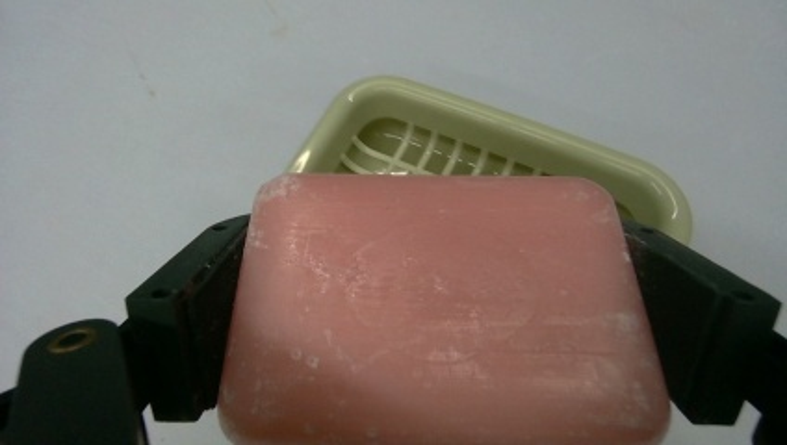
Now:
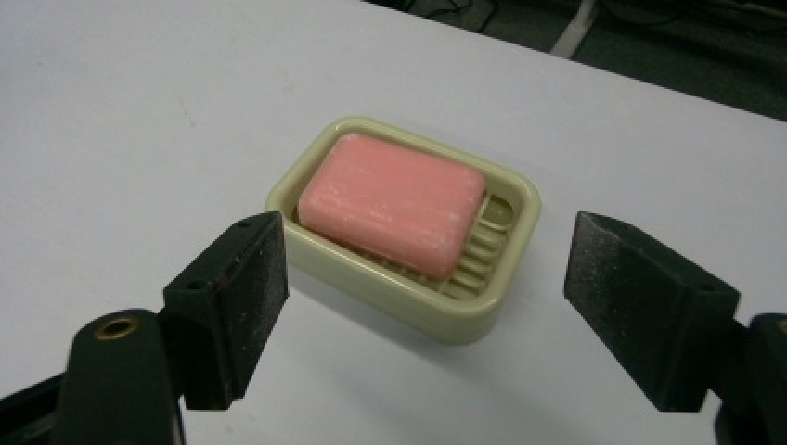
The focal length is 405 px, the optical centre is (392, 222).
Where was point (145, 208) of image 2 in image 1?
[99, 225]
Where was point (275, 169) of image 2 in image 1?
[270, 157]
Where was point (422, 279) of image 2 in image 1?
hidden
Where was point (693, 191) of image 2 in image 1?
out of view
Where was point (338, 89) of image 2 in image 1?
[349, 30]
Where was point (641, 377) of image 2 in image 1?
on the gripper
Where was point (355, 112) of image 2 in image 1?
[376, 63]
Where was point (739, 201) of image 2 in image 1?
out of view
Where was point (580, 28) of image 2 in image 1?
out of view
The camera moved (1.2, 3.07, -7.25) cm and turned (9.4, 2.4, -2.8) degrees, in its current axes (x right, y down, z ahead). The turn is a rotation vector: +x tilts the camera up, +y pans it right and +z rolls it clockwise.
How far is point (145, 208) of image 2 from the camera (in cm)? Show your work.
In image 1: (99, 225)
Lens distortion: small
Without the rotation = (99, 225) rotated by (-9.4, -2.4, 2.8) degrees = (67, 278)
Disparity in x = 67 - 145 = -78 px
Pixels from centre = 67 - 392 = -325 px
Depth = (focal length · move right - pixels from centre · move ahead) / disparity = (405 · 1.2 - (-325) · (-7.25)) / (-78) = (486 - 2356.25) / (-78) = -1870.25 / (-78) = 24.0 cm
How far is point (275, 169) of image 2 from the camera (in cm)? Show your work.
In image 1: (270, 157)
Lens distortion: small
Without the rotation = (270, 157) rotated by (-9.4, -2.4, 2.8) degrees = (255, 217)
Disparity in y = 217 - 169 = 48 px
Pixels from centre = 217 - 222 = -5 px
Depth = (focal length · move down - pixels from centre · move ahead) / disparity = (405 · 3.07 - (-5) · (-7.25)) / 48 = (1243.35 - 36.25) / 48 = 1207.1 / 48 = 25.1 cm
